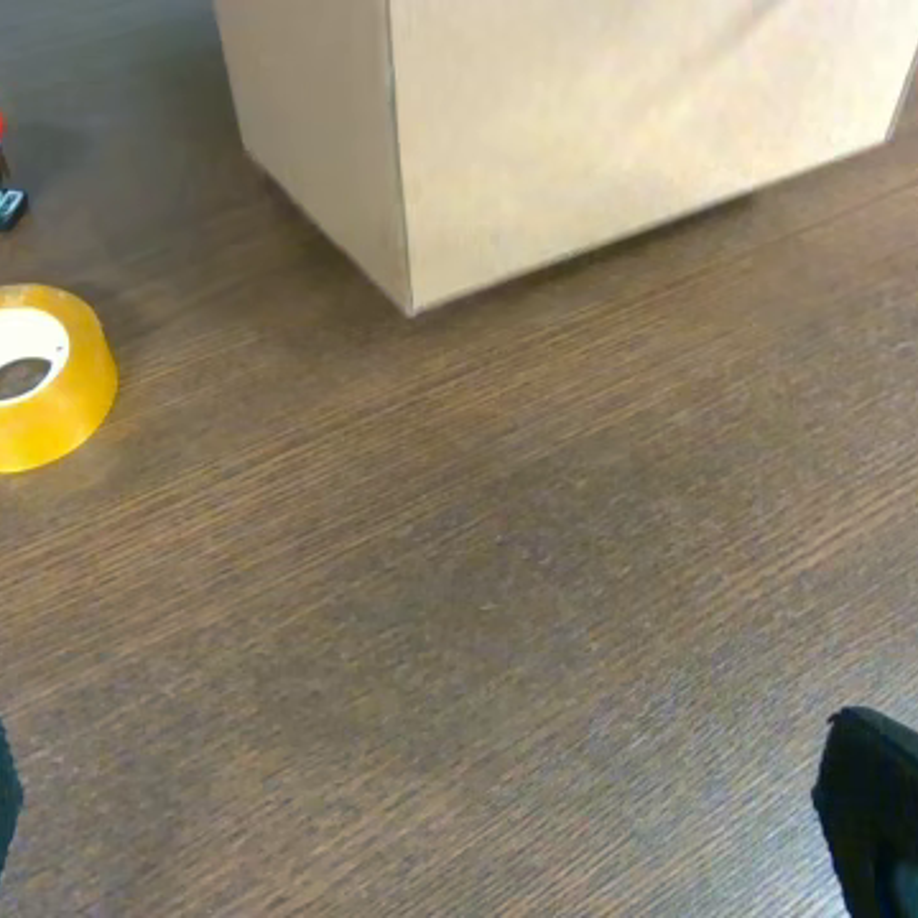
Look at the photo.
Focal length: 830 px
Question: Quick check: fingertips to the box located at x=485, y=131, along the approach axis, how far? Answer in cm. No need to be exact.
Answer: About 13 centimetres.

Question: Gripper needs to face the tape roll. What's the shift across and up/down? Answer in cm. No need to be exact.
Answer: 12 centimetres to the left, 0 centimetres up.

Question: What's the approach-axis offset to the tape roll from the fingertips? Answer in cm. No need to be exact.
Answer: About 16 centimetres.

Question: how far left right up down to get on the box located at x=485, y=131
Answer in cm. No need to be exact.
Answer: 1 centimetre to the right, 6 centimetres up.

